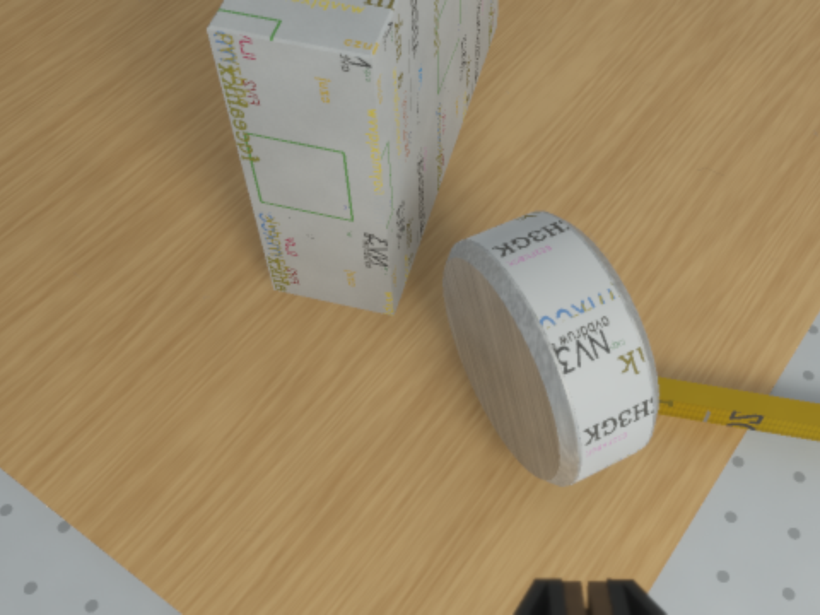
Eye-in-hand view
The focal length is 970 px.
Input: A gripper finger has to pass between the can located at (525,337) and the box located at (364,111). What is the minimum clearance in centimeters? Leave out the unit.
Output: 2.3
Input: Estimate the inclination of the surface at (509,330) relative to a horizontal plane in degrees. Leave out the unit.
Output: 89
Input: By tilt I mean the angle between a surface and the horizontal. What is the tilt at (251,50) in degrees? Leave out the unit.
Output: 90
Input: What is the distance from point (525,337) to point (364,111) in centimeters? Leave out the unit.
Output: 8.1
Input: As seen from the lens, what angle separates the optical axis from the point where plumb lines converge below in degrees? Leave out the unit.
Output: 35
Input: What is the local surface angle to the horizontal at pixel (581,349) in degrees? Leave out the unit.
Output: 34
